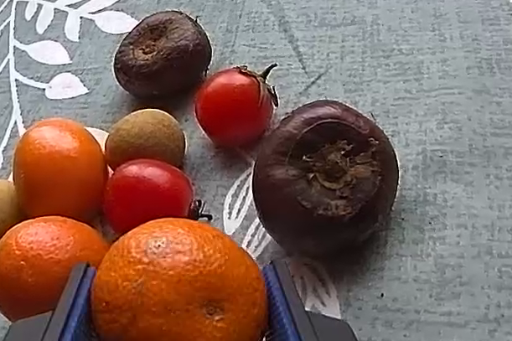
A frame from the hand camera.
One person says the dark fruit at pixel (x=324, y=172) is left of the tomatoes in the camera view; another says right. Which word did the correct person use: left or right? right
A curtain drawn sideways across the camera's view hides the tomatoes sooner than the dark fruit at pixel (x=324, y=172). Was it drawn from the right or left? left
Zoomed in at the bottom of this image and scrolling up, which of the tomatoes or the dark fruit at pixel (x=324, y=172) comes into view first? the dark fruit
